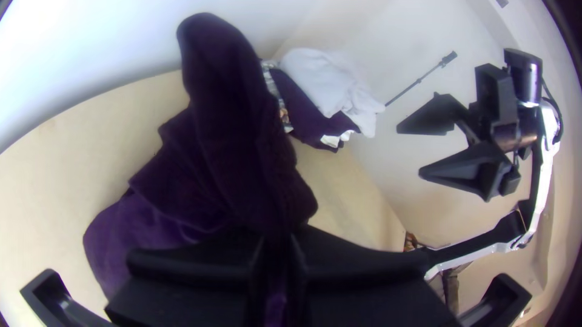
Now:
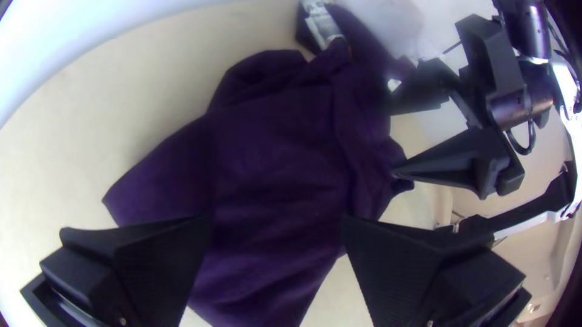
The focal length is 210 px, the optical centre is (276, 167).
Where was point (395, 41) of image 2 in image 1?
[327, 102]
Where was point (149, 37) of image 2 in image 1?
[121, 100]
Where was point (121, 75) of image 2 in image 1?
[99, 133]
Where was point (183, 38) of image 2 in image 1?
[148, 104]
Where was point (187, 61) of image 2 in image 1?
[149, 126]
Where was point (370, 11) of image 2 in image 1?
[307, 75]
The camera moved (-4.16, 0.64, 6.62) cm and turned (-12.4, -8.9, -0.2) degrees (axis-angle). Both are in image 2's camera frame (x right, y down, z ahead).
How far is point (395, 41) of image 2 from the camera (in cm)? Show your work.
Match in image 1: (327, 102)
Lens distortion: too large to triangulate
Depth ≈ 25.0 cm
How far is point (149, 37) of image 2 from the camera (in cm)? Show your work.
Match in image 1: (121, 100)
Lens distortion: too large to triangulate
Depth ≈ 20.2 cm
